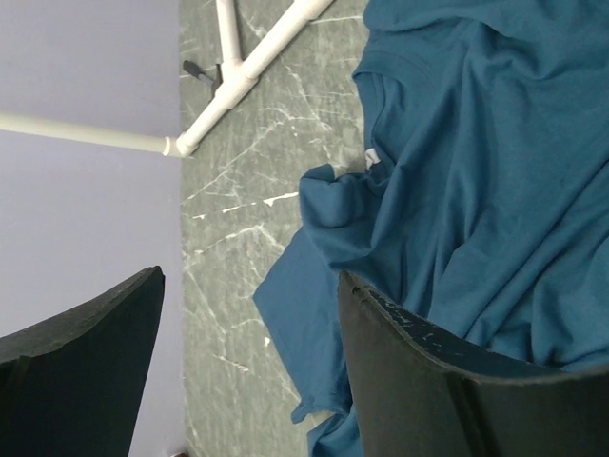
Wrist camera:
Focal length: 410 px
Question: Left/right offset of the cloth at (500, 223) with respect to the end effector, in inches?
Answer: 6.6 inches to the right

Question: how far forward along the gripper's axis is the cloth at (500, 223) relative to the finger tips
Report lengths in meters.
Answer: 0.103 meters

